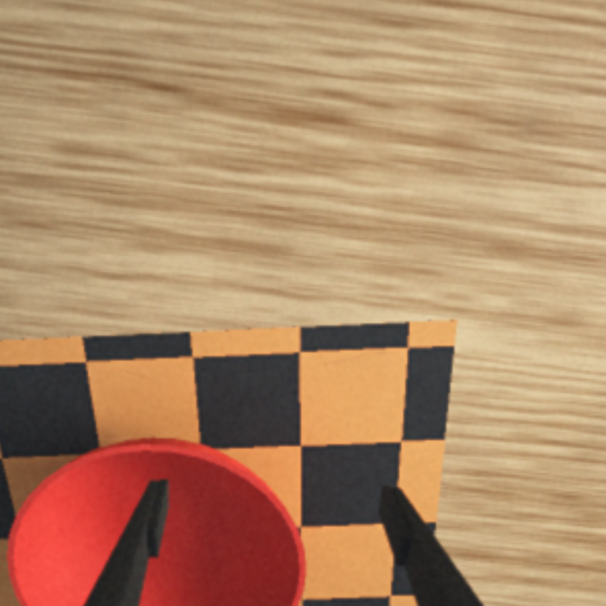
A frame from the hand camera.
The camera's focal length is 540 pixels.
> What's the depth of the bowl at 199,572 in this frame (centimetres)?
28.4
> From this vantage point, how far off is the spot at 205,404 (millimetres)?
264
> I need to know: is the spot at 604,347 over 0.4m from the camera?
No.
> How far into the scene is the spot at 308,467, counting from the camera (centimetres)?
28.0
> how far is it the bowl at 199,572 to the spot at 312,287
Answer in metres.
0.171
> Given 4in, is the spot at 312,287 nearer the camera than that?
No.
